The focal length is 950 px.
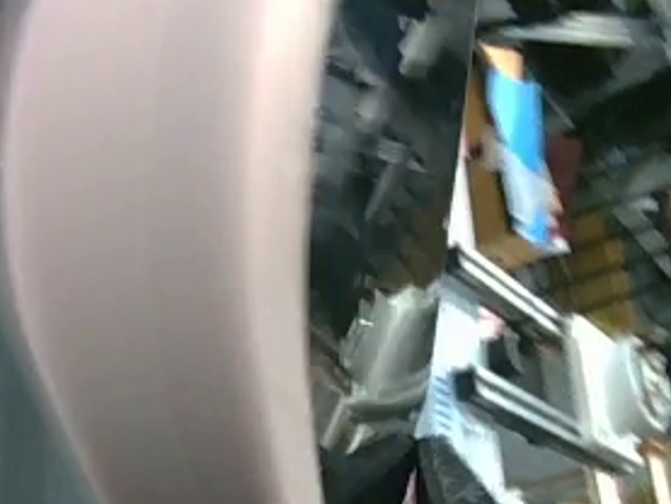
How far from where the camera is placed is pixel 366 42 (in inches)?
4.61

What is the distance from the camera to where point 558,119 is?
3.66m

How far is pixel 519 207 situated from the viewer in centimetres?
295.9

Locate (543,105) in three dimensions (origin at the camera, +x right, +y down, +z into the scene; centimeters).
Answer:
(79.6, -55.4, 367.8)

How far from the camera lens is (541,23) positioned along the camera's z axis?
2128 millimetres

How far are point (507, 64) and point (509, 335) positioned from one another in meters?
2.45

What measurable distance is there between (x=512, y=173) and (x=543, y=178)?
0.823ft

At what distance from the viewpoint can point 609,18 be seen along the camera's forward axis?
3.31m

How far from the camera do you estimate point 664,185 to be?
10.928 feet

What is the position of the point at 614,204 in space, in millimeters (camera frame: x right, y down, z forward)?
(1024, -171, 3502)

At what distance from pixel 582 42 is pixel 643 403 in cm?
253.3

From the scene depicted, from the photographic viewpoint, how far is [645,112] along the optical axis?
3.33 meters

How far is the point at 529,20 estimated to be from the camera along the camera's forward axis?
213.9 centimetres

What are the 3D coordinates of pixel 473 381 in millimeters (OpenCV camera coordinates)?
(125, 118, 854)

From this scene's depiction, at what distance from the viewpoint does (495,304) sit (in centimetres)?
97.8
